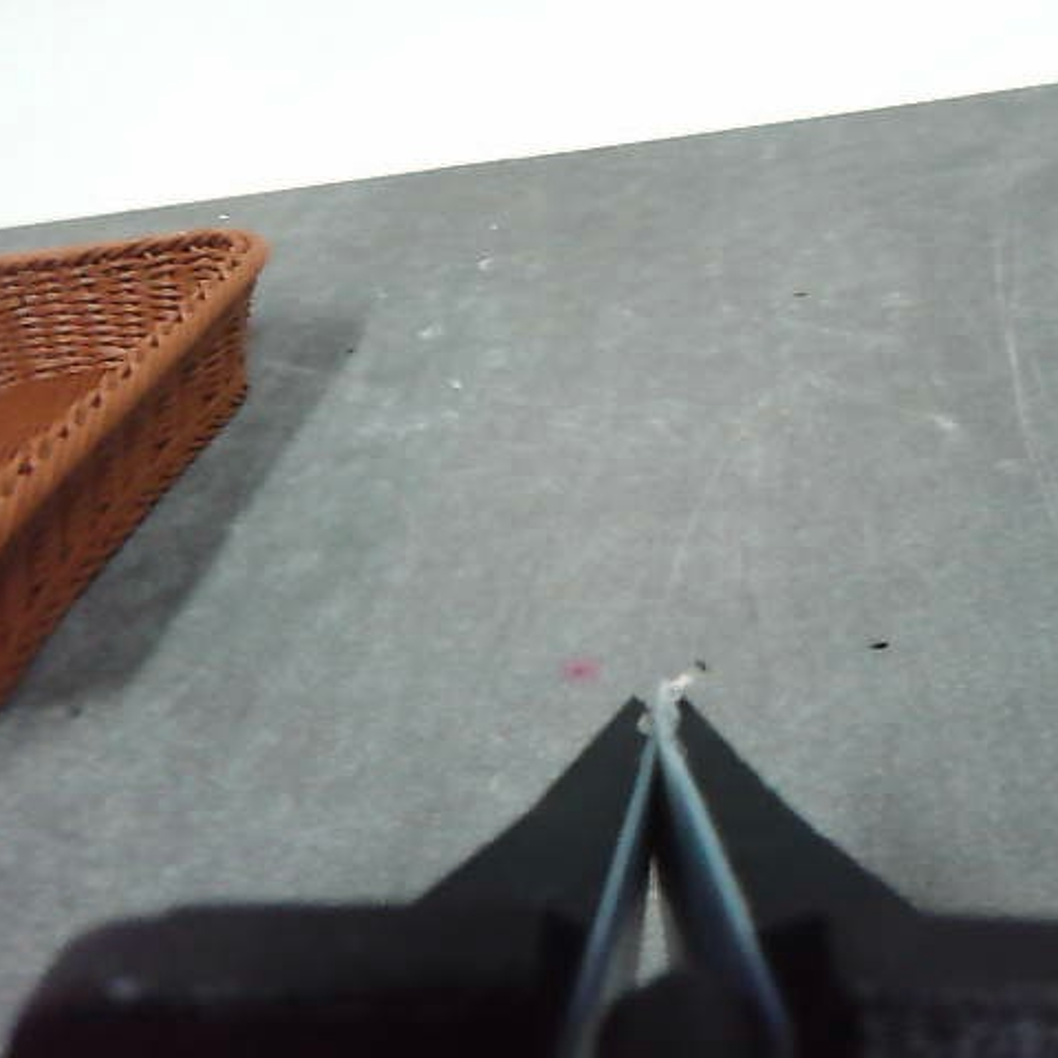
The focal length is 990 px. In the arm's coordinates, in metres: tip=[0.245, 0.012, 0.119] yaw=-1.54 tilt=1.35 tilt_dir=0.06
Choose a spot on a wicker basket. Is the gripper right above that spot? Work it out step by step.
Wicker basket: pixel (82, 441)
Going straight down, the gripper lands: below the image
Error right in the image: about -0.193 m
Error up in the image: about 0.181 m
Image right, in the arm's axes = (cos(yaw), sin(yaw)) = (cos(-1.54), sin(-1.54)) = (0.031, -1.000)
Image up, in the arm's axes = (-sin(yaw), cos(yaw)) = (1.000, 0.031)
Move = error right * image right + error up * image up = -0.193 * (0.031, -1.000) + 0.181 * (1.000, 0.031) = (0.175, 0.199) m
Goal = tip + move = (0.245, 0.012) + (0.175, 0.199) = (0.420, 0.211) m
Distance to move = sqrt(0.175^2 + 0.199^2) = 0.265 m
Lined up (within 0.02 m)? 0.265 >= 0.02, so no
